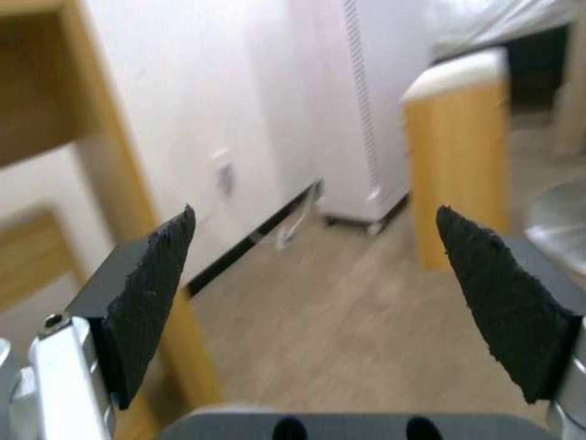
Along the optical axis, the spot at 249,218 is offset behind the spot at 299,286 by 351 mm.
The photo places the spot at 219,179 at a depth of 1341 mm.
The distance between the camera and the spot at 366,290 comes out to 973 mm.
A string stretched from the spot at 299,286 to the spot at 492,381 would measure 642 mm.
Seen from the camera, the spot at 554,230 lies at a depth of 875 mm.
